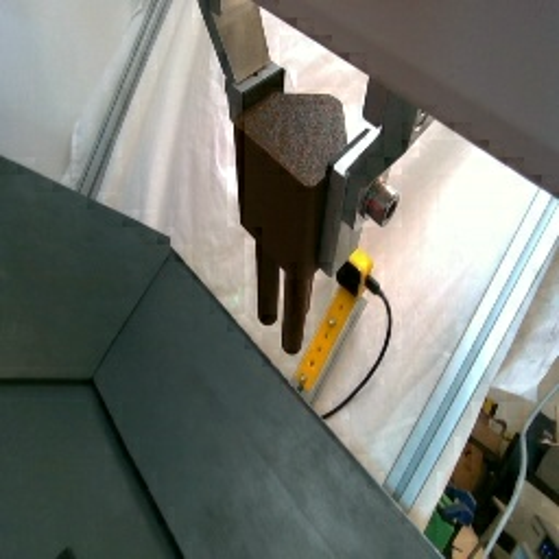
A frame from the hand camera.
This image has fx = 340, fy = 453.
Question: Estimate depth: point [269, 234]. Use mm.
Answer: 138 millimeters.

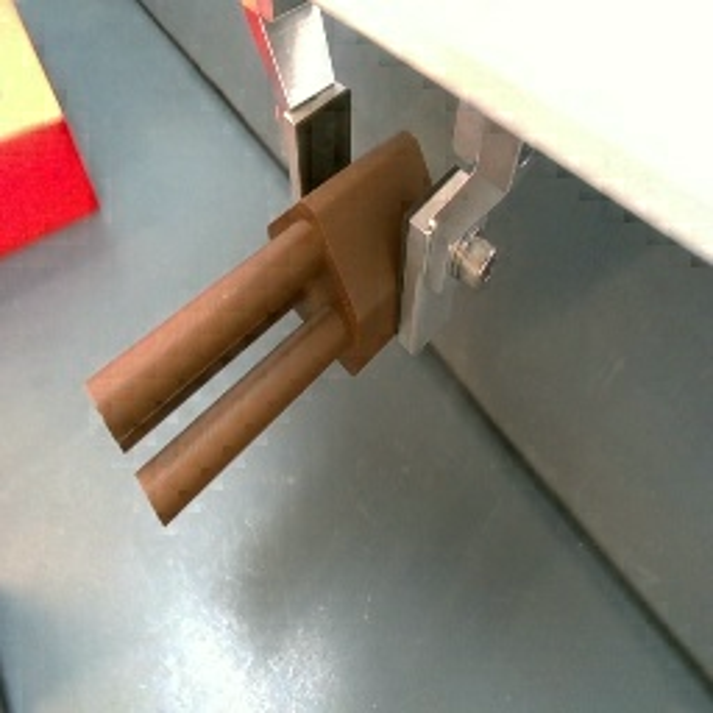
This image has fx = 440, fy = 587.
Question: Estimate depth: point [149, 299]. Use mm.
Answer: 244 millimeters.

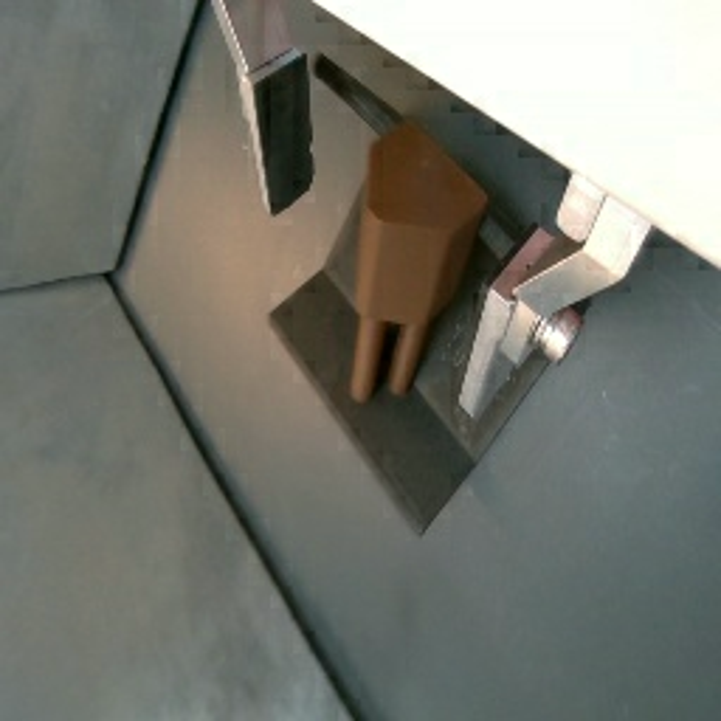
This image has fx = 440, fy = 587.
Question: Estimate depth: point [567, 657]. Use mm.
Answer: 210 millimeters.

